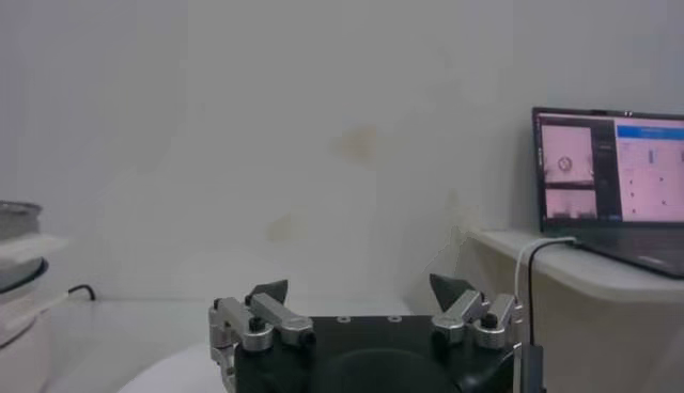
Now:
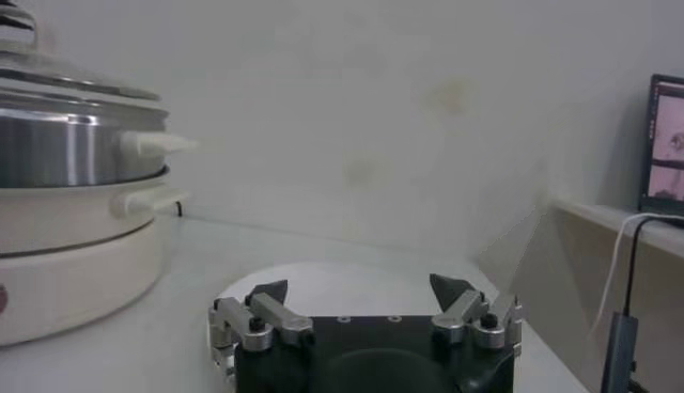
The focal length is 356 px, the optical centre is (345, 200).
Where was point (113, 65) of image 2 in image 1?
[2, 150]
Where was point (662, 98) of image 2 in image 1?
[544, 128]
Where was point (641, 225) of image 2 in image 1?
[535, 252]
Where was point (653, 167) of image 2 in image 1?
[547, 190]
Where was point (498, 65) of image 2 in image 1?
[397, 112]
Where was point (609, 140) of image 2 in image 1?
[509, 169]
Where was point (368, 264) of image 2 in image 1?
hidden
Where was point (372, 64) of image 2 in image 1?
[277, 123]
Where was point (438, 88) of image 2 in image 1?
[344, 138]
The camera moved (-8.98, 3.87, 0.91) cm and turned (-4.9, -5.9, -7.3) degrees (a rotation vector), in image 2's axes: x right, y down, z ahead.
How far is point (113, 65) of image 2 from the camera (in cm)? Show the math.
Same point in image 1: (2, 150)
Lens distortion: small
Corrected for the turn = (2, 150) rotated by (4.9, 5.9, 7.3) degrees = (71, 86)
Shift in x = 71 - 113 = -42 px
Pixels from centre = 71 - 345 = -274 px
Depth = (focal length × move right - pixels from centre × move ahead) / shift = (356 × (-8.98) - (-274) × 0.91) / (-42) = (-3196.88 - (-249.34)) / (-42) = -2947.54 / (-42) = 70.2 cm
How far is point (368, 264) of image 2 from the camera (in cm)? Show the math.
Same point in image 1: hidden, so can't triangulate
Depth ≈ 63.4 cm
